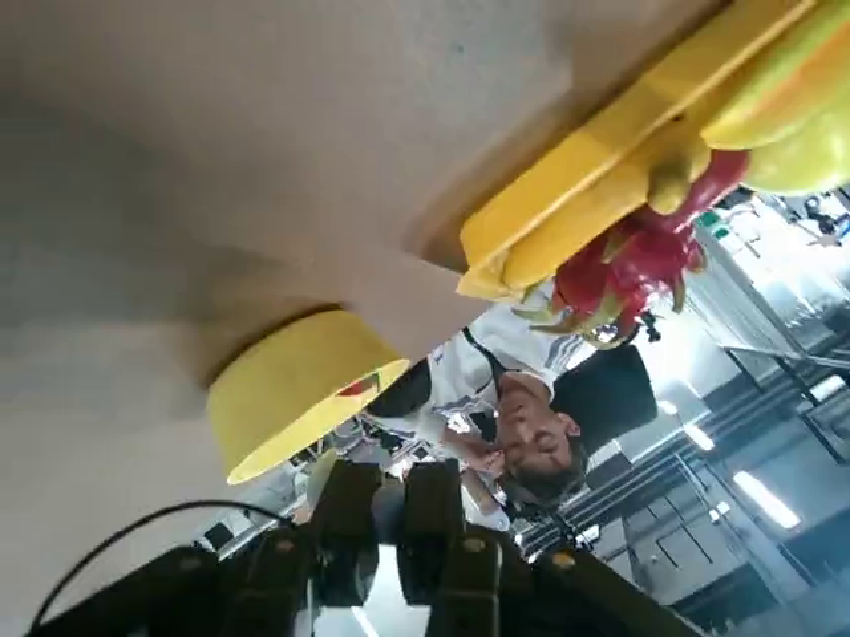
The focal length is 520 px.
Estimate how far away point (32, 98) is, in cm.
9.1
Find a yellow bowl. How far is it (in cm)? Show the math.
Position in the image: (272, 404)
Edge pixels: (217, 437), (373, 333)
Size in pixels = sqrt((373 - 217)^2 + (437 - 333)^2) = 187 px
Physical size: about 9.5 cm
Depth = focal length * physical size / size in pixels = 520 * 9.5 / 187 = 26.4 cm
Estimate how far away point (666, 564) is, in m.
5.758
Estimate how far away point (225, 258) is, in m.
0.177
